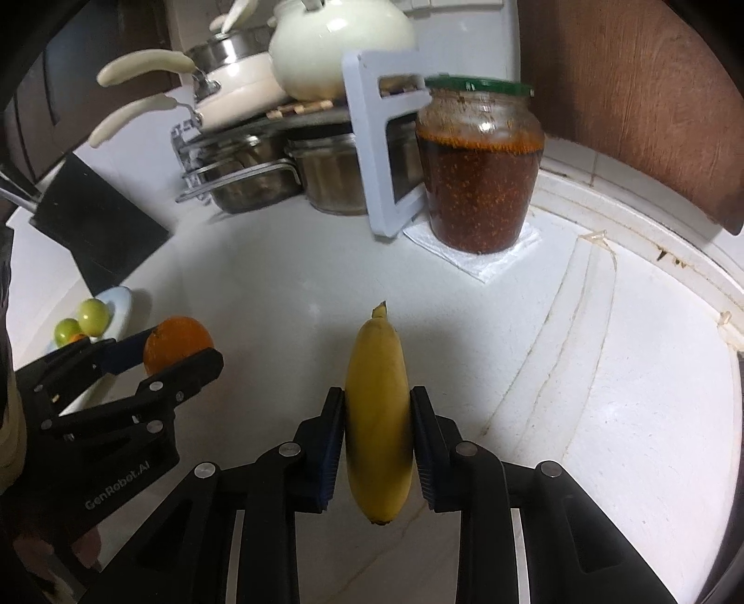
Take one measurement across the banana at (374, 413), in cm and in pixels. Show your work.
Real span ≈ 2.4 cm
Endpoints: (346, 415), (409, 412)
Apparent span = sqrt((409 - 346)^2 + (415 - 412)^2) = 63 px
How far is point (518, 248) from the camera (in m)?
0.232
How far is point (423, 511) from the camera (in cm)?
11.7
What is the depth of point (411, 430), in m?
0.100
